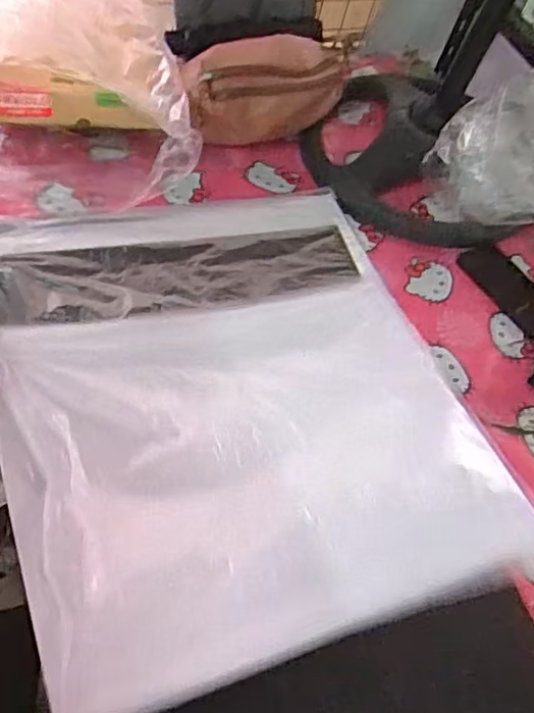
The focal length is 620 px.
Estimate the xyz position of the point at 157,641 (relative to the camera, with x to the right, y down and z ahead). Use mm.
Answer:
(-90, 233, 505)

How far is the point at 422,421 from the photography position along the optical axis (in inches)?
27.53

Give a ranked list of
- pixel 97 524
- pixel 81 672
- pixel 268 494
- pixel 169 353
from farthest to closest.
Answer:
pixel 169 353
pixel 268 494
pixel 97 524
pixel 81 672

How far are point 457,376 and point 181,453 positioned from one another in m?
0.378

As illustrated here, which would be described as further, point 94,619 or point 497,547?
point 497,547

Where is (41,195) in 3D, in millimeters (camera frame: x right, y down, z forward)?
(-309, -220, 842)

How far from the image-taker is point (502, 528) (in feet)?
2.085

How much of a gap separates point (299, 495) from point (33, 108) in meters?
0.633

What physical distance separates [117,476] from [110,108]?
52.0 cm

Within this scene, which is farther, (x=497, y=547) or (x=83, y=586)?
(x=497, y=547)

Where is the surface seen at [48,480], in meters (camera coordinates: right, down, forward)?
(-0.202, 0.115, 0.567)

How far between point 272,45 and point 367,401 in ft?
1.882

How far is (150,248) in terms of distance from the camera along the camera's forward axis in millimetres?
819

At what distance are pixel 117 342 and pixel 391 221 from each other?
493mm

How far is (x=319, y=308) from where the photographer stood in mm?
773

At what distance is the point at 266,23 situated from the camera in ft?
3.341

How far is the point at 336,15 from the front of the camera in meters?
1.133

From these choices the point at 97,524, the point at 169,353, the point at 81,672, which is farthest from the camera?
the point at 169,353

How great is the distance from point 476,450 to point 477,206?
396 mm

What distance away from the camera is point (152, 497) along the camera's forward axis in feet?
1.943

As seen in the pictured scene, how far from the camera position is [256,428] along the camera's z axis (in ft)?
2.178

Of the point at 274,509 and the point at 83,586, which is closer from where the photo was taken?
the point at 83,586

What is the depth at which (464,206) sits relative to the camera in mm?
928
